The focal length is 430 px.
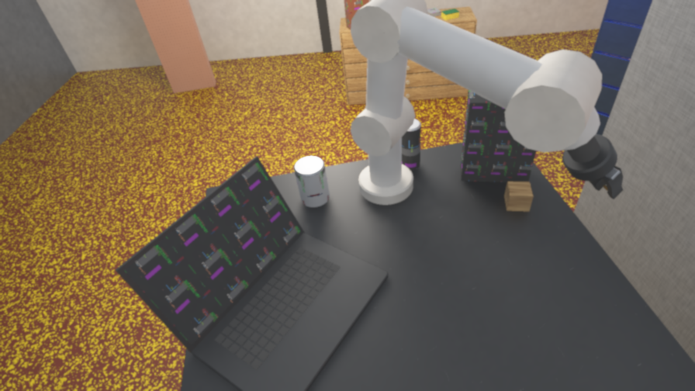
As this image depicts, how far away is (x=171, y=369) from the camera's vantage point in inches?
68.00

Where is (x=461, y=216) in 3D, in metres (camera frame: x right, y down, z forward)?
(0.268, 0.050, 0.995)

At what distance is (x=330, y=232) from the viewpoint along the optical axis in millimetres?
1000

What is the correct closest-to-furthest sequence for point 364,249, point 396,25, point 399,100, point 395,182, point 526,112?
1. point 526,112
2. point 396,25
3. point 399,100
4. point 364,249
5. point 395,182

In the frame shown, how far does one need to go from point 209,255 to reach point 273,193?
0.630 feet

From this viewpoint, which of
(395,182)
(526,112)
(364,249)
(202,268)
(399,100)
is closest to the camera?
(526,112)

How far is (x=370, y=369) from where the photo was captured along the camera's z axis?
750 millimetres

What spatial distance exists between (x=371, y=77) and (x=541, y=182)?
1.697 ft

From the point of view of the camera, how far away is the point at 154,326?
1.883 metres

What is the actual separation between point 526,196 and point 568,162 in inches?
10.22

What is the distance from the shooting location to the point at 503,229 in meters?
0.955

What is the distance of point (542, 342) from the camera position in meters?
0.755

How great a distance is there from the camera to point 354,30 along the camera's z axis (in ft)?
2.569

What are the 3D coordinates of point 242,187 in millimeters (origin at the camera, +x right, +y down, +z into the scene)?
(-216, -17, 875)

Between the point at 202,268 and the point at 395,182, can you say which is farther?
the point at 395,182

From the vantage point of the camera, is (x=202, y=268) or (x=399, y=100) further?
(x=399, y=100)

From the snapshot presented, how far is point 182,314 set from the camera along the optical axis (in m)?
0.784

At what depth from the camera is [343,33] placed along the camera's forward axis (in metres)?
2.741

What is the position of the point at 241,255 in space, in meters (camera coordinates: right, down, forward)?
(-0.217, 0.123, 0.872)

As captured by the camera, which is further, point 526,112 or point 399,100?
point 399,100

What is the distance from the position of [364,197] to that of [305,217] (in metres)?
0.157

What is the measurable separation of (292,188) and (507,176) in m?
0.547

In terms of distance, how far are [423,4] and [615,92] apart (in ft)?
6.676
